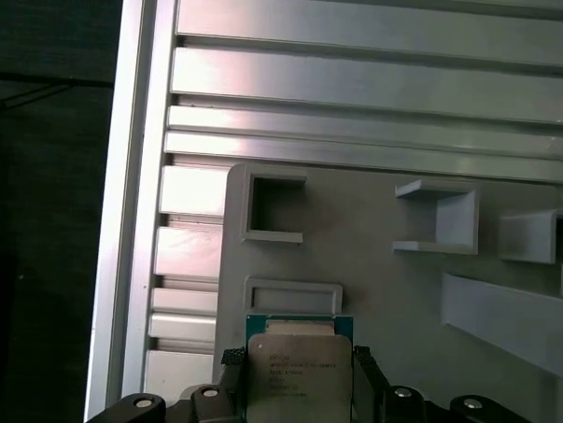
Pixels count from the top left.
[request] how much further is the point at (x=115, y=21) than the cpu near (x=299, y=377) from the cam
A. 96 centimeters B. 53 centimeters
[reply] A
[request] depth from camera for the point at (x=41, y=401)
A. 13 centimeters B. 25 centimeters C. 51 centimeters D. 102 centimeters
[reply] D
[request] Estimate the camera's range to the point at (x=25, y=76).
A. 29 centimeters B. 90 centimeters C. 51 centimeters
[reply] B
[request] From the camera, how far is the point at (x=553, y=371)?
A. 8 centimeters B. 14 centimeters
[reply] B
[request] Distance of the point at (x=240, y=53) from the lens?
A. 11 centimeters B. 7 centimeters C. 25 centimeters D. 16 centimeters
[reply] C
